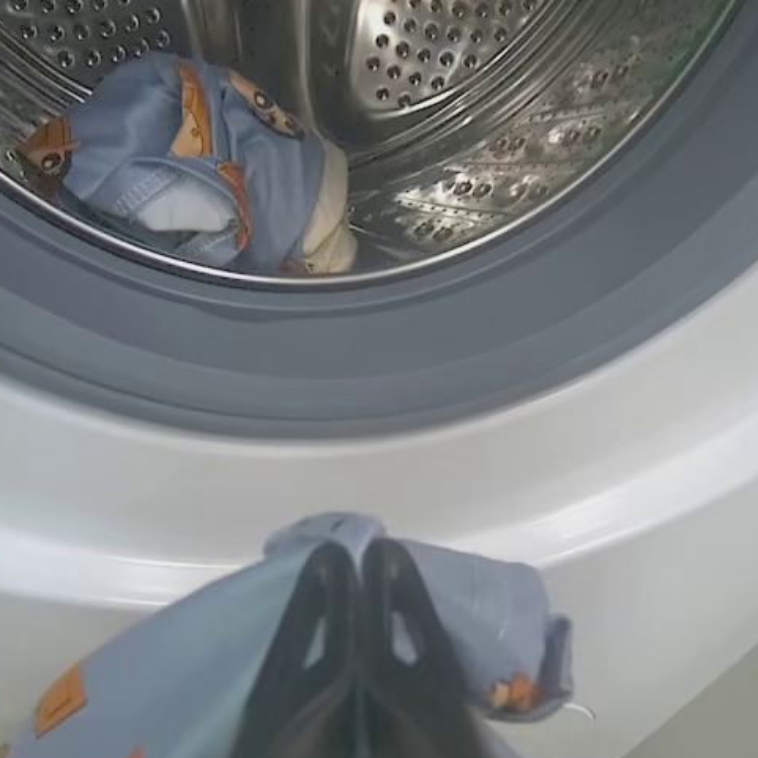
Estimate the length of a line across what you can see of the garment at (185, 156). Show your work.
True size ~ 13.9 cm
Opposite edges: (80, 104), (354, 241)
Size in the image = sqrt((354 - 80)**2 + (241 - 104)**2) = 306 px
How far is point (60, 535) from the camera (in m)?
0.27
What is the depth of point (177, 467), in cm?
26.3
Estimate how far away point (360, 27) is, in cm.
47.9
